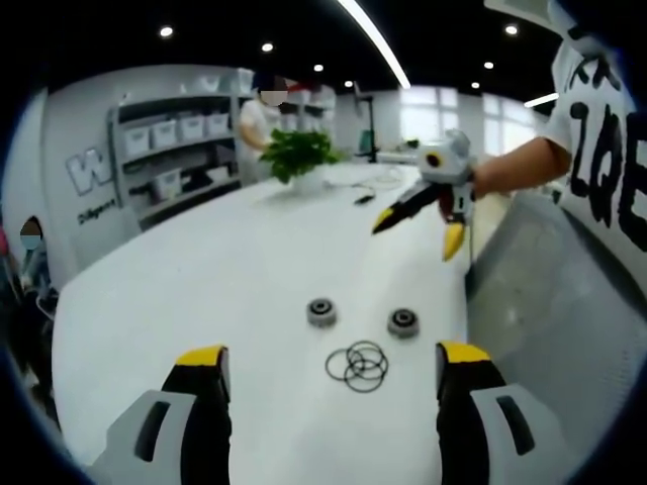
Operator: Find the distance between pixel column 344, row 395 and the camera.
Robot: 184 mm.
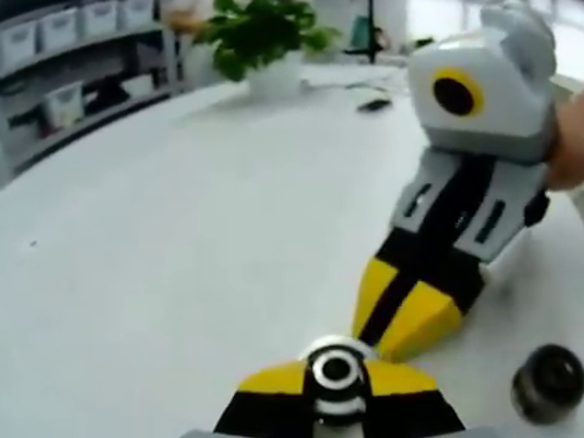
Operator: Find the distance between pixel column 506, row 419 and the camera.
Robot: 91 mm.
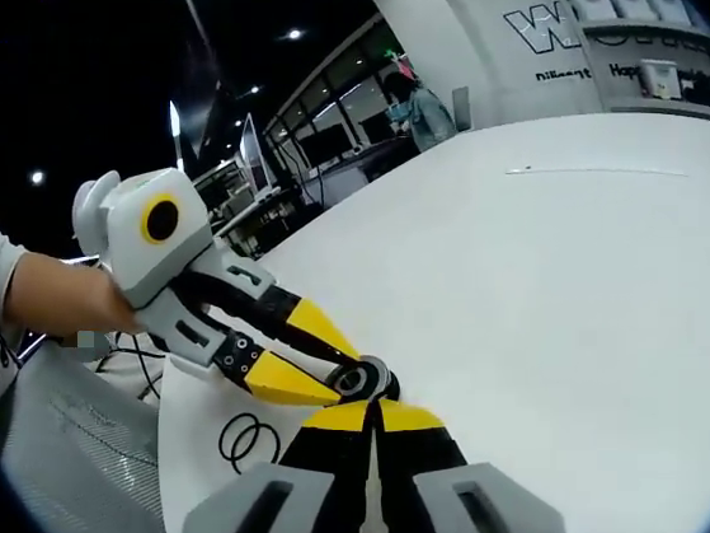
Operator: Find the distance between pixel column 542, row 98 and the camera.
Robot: 755 mm.
